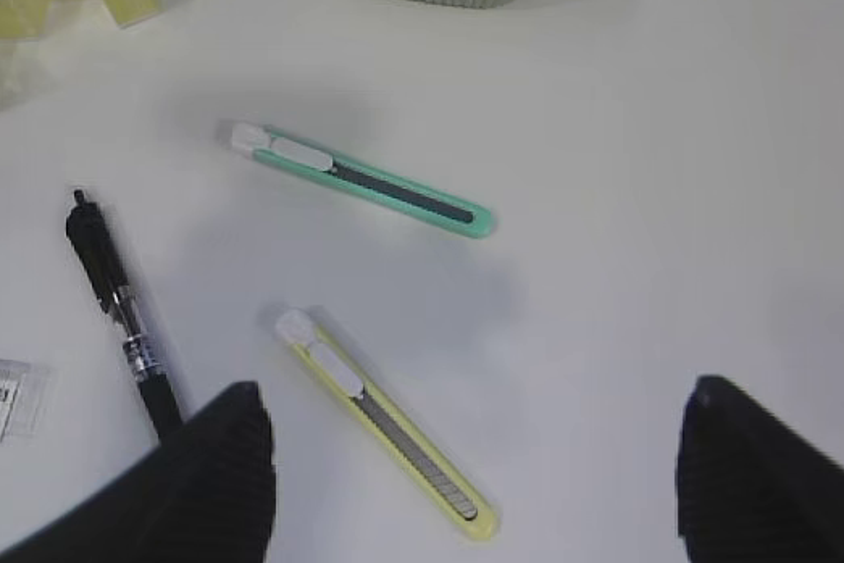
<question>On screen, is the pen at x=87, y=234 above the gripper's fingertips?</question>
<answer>Yes.</answer>
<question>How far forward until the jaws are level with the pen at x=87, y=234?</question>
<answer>22.2 cm.</answer>
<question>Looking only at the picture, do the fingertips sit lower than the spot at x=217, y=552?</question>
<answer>No.</answer>
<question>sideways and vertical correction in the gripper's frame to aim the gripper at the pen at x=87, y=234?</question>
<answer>Left: 16.4 cm, down: 7.0 cm.</answer>
